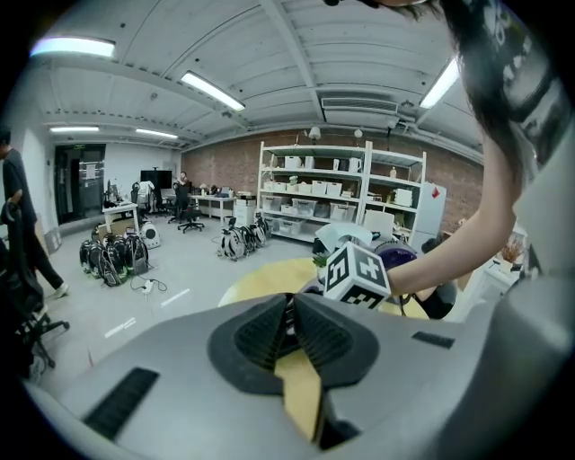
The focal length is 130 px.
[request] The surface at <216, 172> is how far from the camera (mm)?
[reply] roughly 3766mm
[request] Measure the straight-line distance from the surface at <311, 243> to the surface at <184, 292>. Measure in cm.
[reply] roughly 226.4cm
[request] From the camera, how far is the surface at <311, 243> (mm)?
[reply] roughly 2741mm
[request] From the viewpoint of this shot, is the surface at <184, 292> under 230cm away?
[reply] yes
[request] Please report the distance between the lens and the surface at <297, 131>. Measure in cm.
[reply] roughly 272.5cm
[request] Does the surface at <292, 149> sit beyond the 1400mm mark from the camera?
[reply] yes
